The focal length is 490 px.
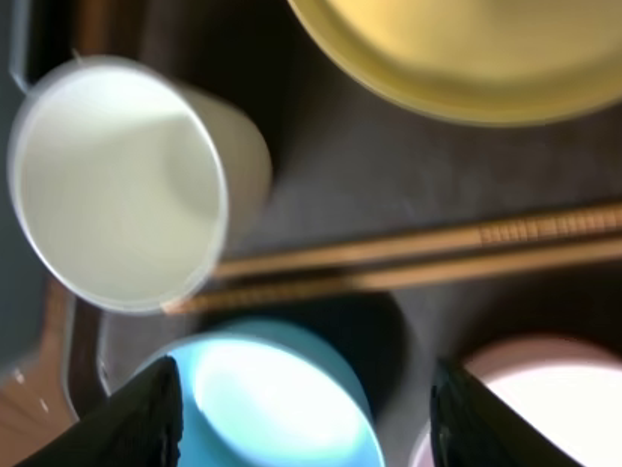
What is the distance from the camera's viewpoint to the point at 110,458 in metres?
0.06

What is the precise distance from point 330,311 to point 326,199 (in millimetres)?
54

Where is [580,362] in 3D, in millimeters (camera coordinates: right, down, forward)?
(104, 50, 192)

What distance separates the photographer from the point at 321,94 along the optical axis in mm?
212

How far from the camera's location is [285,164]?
22.3cm

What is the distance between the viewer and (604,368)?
0.19m

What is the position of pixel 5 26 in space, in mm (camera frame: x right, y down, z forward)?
(-124, -84, 192)

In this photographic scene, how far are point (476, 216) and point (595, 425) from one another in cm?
10.8

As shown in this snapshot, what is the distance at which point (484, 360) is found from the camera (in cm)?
21.7

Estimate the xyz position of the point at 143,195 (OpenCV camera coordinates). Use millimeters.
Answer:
(-73, -17, 211)

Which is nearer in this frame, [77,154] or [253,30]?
[77,154]

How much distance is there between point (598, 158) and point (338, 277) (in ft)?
0.39

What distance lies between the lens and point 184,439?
255mm

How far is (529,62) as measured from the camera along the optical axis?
19.2 cm

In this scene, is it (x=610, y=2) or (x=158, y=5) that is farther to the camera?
(x=158, y=5)

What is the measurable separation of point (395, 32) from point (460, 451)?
0.552ft

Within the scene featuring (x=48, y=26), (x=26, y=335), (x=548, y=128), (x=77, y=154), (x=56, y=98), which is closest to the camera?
(x=56, y=98)

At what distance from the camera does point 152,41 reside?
22.1cm

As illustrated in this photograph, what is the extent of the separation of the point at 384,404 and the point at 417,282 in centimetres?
6.5

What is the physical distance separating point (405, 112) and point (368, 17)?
4.2cm

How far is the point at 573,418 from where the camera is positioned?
22.2 cm

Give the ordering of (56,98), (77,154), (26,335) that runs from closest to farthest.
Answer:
(56,98) → (77,154) → (26,335)

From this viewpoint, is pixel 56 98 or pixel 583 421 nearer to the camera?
pixel 56 98
